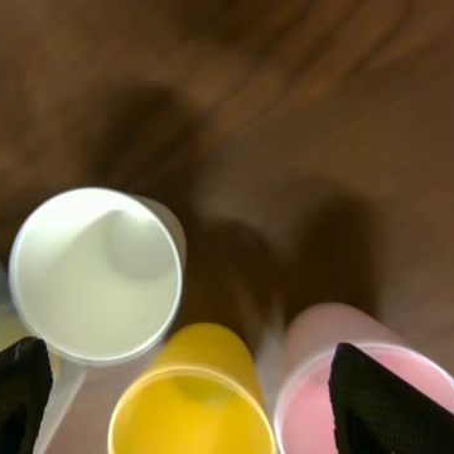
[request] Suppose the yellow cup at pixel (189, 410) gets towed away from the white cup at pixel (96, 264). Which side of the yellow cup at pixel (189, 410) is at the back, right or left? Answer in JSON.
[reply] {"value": "left"}
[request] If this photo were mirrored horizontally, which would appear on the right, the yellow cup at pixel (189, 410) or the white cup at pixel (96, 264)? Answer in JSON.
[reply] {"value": "the white cup"}
